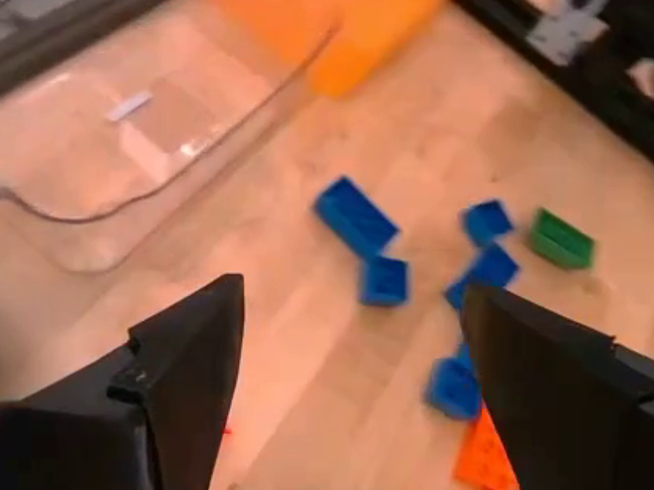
If the image were flipped left-to-right, on which side of the blue block seen at (354, 216) would the green block seen at (559, 240) be, left or right?
left
With image rows numbered from the top starting at zero, is the row number of the orange block seen at (482, 470) larger than that of the blue block seen at (354, 216)?
yes
If I put my fingers on the right side of the green block seen at (559, 240), from the camera's view, are they between the green block seen at (559, 240) and the blue block seen at (354, 216)?
no
Measured horizontally, which side edge of the photo is a longer distance from the orange block seen at (482, 470): left or right?
left
